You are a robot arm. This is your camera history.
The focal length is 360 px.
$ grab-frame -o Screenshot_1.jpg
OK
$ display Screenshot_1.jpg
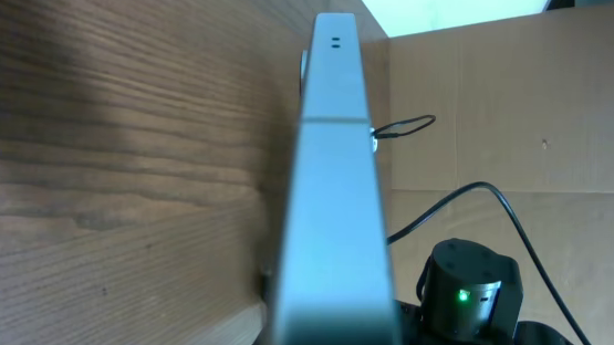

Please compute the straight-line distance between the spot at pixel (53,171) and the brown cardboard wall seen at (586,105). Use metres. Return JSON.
{"estimate_m": 0.946}
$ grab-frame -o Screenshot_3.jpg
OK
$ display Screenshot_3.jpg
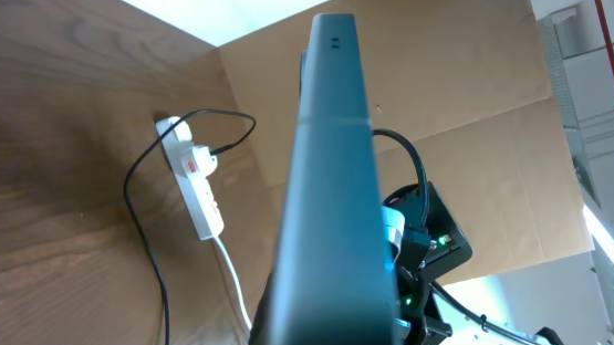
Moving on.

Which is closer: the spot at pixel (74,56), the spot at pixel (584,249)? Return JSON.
{"estimate": "spot at pixel (74,56)"}
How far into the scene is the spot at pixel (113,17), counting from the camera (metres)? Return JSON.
{"estimate_m": 0.568}
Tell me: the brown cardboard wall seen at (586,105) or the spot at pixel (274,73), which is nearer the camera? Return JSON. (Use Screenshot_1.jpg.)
{"estimate": "spot at pixel (274,73)"}
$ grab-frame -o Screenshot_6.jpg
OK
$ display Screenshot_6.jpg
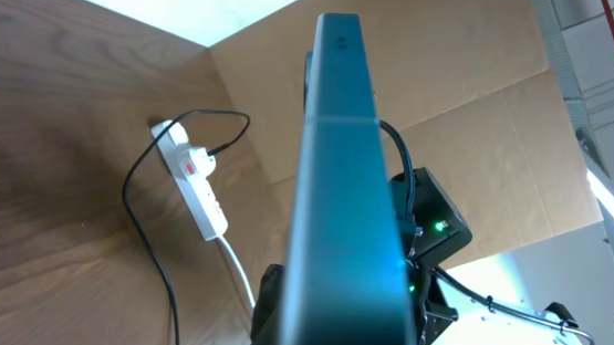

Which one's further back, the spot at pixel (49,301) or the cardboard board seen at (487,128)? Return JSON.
{"estimate": "cardboard board seen at (487,128)"}
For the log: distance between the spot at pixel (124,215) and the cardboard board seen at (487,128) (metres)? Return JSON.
{"estimate_m": 0.819}
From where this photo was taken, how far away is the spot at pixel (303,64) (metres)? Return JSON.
{"estimate_m": 0.947}
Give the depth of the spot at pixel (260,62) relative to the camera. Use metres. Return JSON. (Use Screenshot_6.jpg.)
{"estimate_m": 0.970}
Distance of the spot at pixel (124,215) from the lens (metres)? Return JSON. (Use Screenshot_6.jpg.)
{"estimate_m": 0.462}
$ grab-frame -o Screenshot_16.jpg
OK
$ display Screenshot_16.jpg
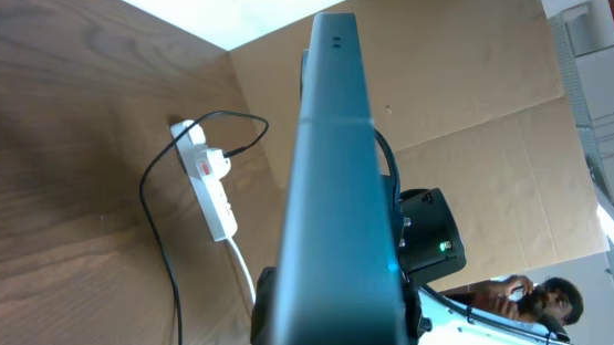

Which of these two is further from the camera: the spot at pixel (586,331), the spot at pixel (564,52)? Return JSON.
{"estimate": "spot at pixel (586,331)"}
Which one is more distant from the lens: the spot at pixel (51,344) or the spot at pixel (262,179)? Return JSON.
{"estimate": "spot at pixel (262,179)"}
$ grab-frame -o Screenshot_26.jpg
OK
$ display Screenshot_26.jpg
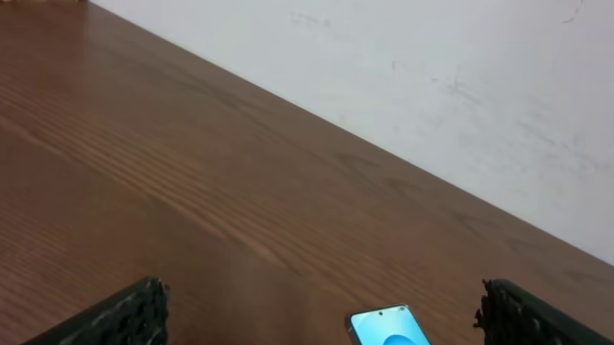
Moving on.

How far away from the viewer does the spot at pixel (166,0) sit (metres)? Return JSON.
{"estimate_m": 0.611}
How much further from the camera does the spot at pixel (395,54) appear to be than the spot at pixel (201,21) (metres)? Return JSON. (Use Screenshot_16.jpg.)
{"estimate_m": 0.135}
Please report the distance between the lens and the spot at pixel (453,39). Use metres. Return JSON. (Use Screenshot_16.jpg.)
{"estimate_m": 0.864}
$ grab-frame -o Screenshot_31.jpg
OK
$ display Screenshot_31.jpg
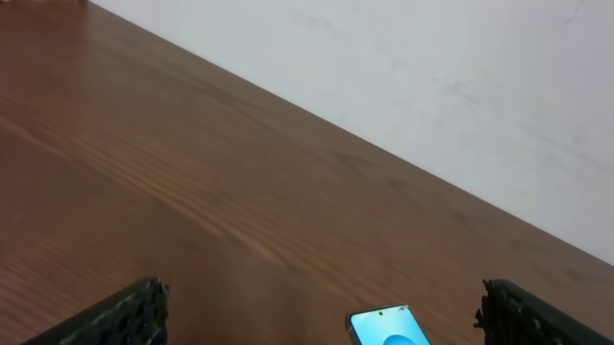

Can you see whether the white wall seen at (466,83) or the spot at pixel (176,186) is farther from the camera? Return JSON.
{"estimate": "white wall seen at (466,83)"}
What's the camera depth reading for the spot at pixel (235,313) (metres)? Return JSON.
{"estimate_m": 0.267}
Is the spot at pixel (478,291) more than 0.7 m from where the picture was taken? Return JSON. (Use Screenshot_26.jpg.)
{"estimate": false}
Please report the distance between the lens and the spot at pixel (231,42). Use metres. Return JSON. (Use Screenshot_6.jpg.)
{"estimate_m": 0.974}
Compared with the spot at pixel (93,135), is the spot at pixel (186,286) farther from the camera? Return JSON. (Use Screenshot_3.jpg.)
{"estimate": true}
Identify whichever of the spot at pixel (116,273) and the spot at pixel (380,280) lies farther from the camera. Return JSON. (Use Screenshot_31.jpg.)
{"estimate": "spot at pixel (380,280)"}
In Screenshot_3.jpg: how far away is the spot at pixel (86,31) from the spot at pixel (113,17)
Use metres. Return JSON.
{"estimate_m": 0.089}
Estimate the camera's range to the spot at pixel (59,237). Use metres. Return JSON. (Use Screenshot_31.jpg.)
{"estimate_m": 0.263}
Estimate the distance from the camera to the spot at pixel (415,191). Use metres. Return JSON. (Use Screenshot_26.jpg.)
{"estimate_m": 0.539}
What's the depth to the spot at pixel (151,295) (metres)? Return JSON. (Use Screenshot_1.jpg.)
{"estimate_m": 0.252}
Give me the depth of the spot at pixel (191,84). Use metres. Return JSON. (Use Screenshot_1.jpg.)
{"estimate_m": 0.288}
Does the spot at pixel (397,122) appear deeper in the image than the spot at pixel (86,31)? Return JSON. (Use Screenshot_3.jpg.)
{"estimate": true}
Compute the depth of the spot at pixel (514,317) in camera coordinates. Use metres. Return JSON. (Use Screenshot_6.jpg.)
{"estimate_m": 0.348}
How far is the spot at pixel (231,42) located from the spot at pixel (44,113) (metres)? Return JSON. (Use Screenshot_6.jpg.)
{"estimate_m": 0.639}
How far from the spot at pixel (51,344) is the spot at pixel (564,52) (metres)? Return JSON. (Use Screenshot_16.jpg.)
{"estimate_m": 3.789}
